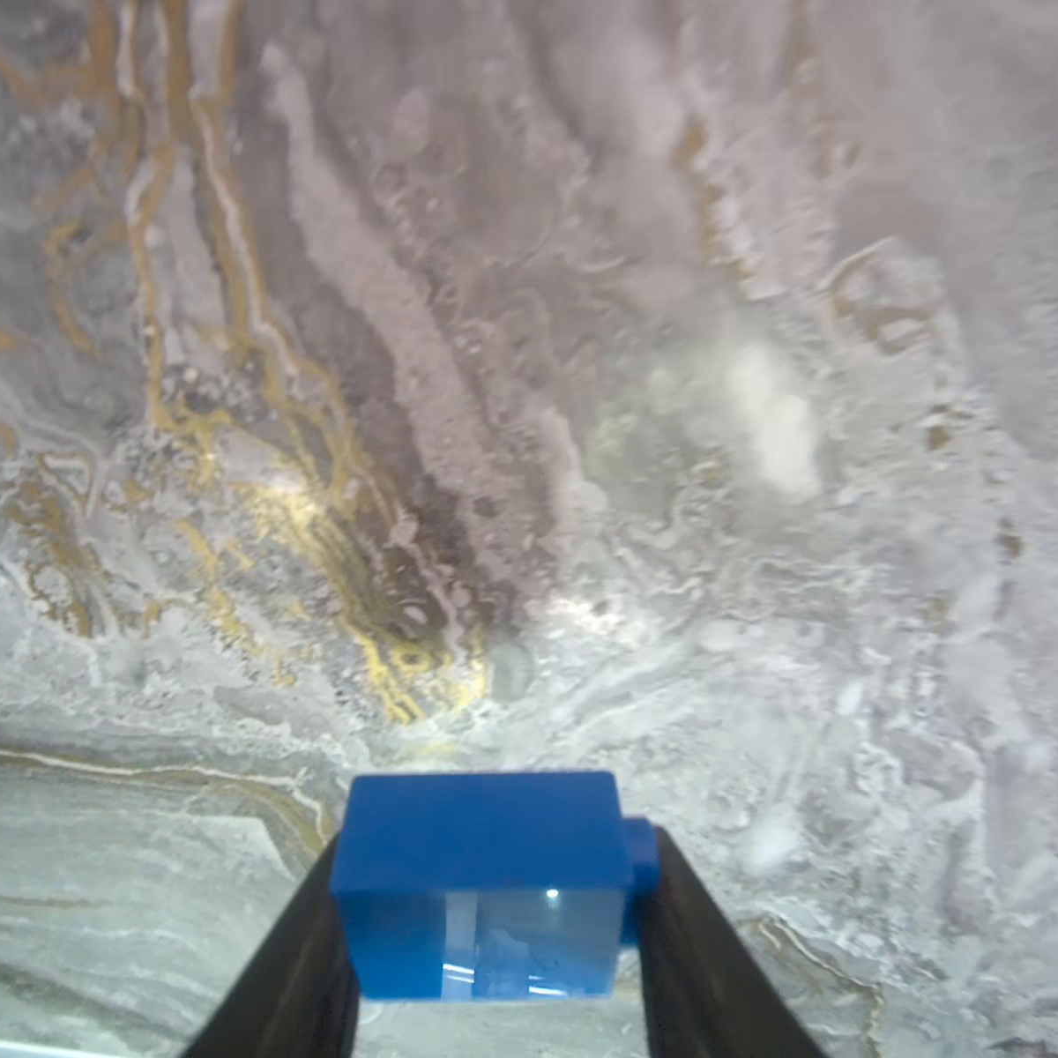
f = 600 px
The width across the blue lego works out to 4.4 centimetres.
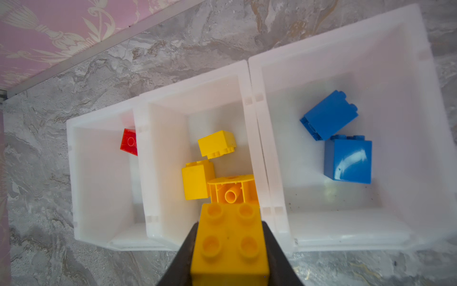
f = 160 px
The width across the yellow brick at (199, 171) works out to 3.9 centimetres.
